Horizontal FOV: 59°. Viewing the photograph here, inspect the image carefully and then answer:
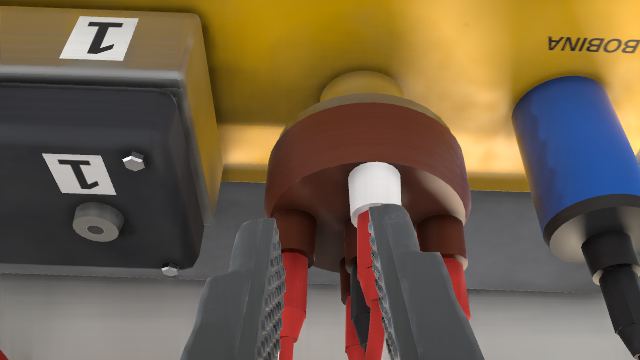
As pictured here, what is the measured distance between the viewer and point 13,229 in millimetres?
299

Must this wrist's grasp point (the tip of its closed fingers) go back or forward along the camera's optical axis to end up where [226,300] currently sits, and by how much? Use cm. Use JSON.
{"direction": "back", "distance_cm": 4.2}

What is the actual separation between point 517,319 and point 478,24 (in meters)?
0.339

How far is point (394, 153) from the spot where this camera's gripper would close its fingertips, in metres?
0.100

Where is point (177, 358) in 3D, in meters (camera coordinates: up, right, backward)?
(-0.159, -0.127, -0.508)

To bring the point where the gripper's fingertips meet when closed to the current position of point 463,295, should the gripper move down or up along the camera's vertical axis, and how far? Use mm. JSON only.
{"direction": "down", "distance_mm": 35}

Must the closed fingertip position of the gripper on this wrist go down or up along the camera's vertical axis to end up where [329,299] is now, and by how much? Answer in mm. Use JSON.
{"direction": "down", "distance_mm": 98}

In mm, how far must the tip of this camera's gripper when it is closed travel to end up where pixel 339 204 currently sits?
113

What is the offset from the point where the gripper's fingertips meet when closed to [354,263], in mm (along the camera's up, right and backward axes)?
(-22, 15, -107)

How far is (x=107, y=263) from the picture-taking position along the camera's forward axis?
0.323 meters

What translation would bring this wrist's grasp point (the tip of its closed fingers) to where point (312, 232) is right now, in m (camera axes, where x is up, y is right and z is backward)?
(-0.008, -0.005, -0.115)

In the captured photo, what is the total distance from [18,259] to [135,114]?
13.5cm

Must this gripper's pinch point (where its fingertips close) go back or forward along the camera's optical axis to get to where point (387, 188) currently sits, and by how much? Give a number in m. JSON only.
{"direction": "forward", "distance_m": 0.081}

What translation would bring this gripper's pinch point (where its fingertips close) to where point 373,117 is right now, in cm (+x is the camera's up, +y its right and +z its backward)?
(4.7, 2.3, -10.1)

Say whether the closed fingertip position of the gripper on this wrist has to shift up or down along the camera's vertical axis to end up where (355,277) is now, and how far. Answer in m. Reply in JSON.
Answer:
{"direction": "down", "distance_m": 0.027}

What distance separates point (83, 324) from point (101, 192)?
30.7cm

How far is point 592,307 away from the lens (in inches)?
21.76

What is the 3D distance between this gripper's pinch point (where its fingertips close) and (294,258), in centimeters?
10.6

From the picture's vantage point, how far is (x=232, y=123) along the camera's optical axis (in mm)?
362

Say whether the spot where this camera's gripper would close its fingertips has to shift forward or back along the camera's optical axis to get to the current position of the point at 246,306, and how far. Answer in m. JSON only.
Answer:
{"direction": "back", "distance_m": 0.043}
